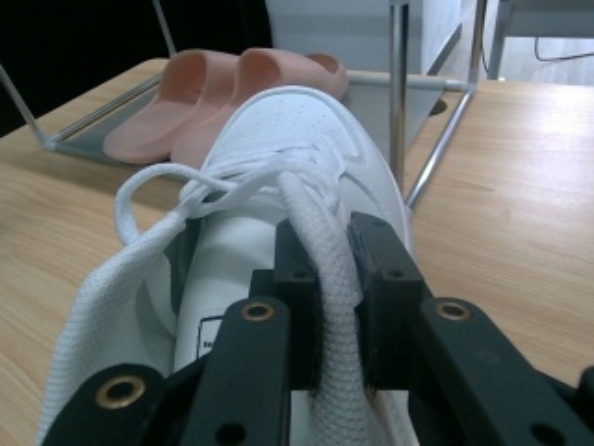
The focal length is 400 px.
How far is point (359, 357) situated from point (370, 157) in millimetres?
102

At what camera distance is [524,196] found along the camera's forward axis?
0.325m

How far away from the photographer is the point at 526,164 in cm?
35.4

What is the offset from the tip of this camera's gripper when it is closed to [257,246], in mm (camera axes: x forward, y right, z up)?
(13, -21, -1)

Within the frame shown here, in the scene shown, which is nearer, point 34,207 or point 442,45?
point 34,207

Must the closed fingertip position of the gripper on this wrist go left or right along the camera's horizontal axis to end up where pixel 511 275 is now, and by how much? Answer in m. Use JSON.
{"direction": "right", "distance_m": 0.135}

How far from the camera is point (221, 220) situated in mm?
138

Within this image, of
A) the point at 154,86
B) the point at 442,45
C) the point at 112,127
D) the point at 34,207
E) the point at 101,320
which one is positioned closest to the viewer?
the point at 101,320

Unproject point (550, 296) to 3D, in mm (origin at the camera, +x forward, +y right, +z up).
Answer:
(254, 161, -46)

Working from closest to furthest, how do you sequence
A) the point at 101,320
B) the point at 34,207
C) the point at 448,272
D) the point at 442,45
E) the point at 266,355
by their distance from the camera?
1. the point at 266,355
2. the point at 101,320
3. the point at 448,272
4. the point at 34,207
5. the point at 442,45

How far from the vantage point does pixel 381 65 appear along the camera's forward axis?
179.6 centimetres

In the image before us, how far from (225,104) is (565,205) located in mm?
349

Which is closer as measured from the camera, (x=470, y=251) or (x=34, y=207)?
(x=470, y=251)

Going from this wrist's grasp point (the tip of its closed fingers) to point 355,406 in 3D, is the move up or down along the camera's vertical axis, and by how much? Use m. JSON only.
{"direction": "down", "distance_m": 0.028}

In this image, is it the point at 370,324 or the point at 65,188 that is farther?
the point at 65,188

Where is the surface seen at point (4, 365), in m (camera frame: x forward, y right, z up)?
(0.279, -0.204, -0.099)

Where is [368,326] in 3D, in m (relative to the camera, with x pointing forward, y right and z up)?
(0.078, 0.014, -0.020)

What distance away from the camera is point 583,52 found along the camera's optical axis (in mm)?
1896

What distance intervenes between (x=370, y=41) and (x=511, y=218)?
164.9 cm

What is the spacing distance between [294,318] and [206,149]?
342 mm

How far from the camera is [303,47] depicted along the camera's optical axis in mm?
1907

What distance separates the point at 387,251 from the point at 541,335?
0.672 ft

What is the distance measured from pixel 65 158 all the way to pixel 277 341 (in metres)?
0.530

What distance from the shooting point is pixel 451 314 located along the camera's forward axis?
0.234 feet

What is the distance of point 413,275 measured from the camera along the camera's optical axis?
7.6cm

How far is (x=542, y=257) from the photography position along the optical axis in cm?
27.7

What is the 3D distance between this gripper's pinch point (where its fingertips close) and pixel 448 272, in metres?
0.196
